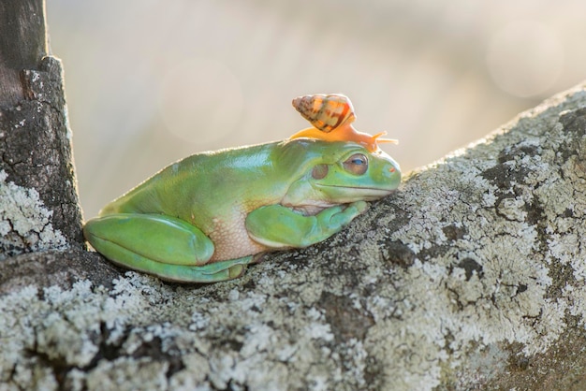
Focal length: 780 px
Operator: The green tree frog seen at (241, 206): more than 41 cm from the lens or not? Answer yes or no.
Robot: no
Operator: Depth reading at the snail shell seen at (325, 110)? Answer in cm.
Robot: 18.7 cm
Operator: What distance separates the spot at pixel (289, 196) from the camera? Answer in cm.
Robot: 19.2 cm
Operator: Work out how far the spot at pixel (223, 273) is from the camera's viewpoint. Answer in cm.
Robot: 17.7 cm
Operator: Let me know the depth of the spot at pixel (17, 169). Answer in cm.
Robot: 17.0 cm
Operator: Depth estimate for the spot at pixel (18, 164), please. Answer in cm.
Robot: 17.1 cm
